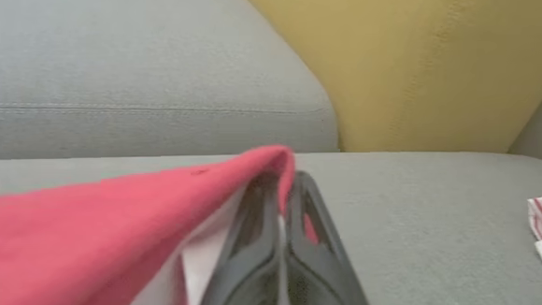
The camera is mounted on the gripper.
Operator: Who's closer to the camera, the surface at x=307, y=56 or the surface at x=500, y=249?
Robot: The surface at x=500, y=249
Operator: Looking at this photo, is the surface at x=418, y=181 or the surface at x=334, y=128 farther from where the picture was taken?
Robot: The surface at x=334, y=128
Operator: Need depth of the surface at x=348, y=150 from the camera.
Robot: 0.728 m
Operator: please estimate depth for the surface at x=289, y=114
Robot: 0.623 m
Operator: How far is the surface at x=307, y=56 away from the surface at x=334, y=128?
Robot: 0.184 m
